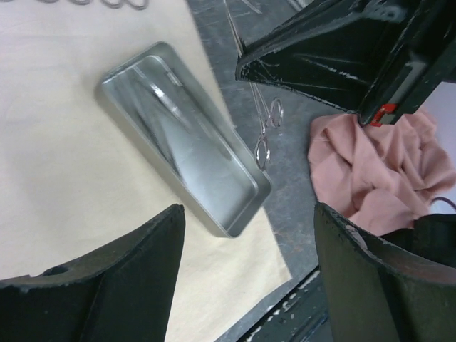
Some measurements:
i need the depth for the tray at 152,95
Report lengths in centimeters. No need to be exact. The depth is 31cm.
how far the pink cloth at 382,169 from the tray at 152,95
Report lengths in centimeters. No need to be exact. That's roughly 39cm.
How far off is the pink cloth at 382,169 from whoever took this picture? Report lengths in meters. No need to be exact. That's 0.52m.
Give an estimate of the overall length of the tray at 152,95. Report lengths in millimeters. Somewhere around 208mm.
